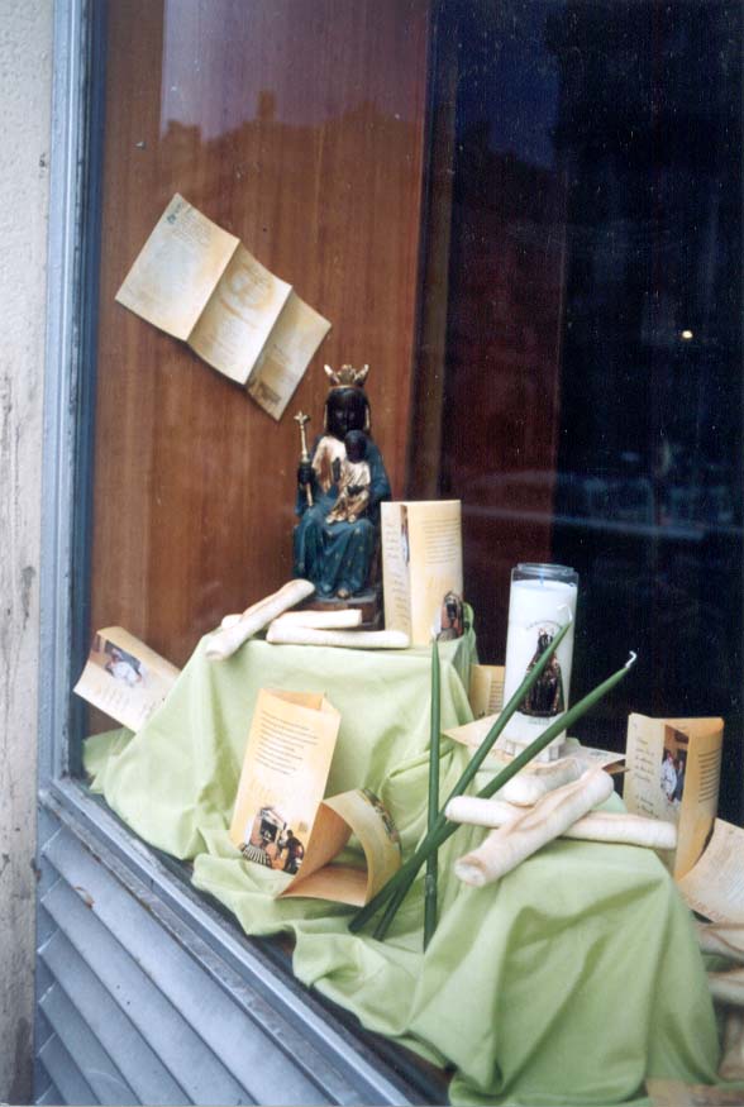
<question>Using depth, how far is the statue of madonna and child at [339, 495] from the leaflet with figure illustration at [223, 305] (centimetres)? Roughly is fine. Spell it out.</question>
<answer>Thirty-six centimetres.</answer>
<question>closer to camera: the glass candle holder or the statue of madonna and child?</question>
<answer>The glass candle holder.</answer>
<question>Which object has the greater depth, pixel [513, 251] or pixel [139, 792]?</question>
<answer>Pixel [513, 251].</answer>
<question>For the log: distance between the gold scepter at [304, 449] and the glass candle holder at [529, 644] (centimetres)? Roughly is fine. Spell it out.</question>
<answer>Fifty-three centimetres.</answer>
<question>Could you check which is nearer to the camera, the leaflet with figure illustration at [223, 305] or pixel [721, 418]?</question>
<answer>Pixel [721, 418].</answer>
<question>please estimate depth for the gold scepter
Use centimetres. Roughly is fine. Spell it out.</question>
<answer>Two hundred fifteen centimetres.</answer>
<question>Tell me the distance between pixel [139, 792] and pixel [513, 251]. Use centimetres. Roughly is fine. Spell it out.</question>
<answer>Ninety-four centimetres.</answer>
